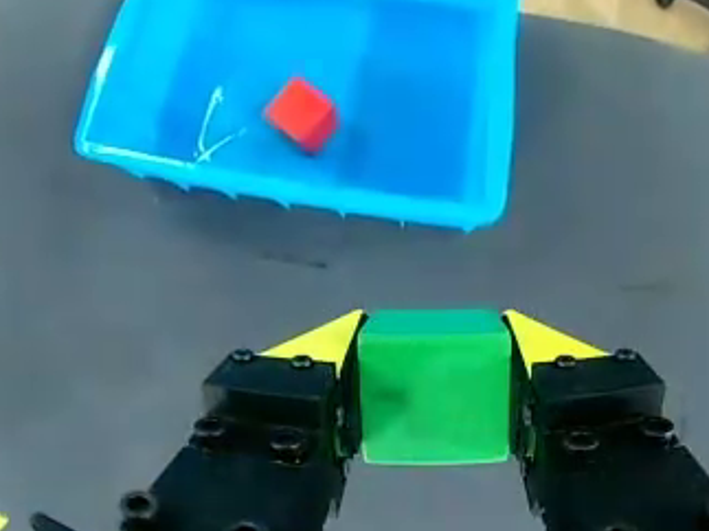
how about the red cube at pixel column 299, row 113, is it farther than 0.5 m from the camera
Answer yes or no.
No.
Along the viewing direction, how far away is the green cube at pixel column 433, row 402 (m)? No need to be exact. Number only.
0.10
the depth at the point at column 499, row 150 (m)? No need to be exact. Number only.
0.19
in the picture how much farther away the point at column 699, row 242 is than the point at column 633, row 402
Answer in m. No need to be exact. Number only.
0.17
